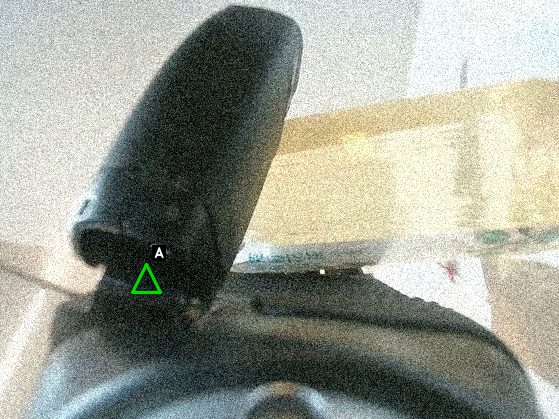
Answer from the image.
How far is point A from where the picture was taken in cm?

approximately 5.9 centimetres

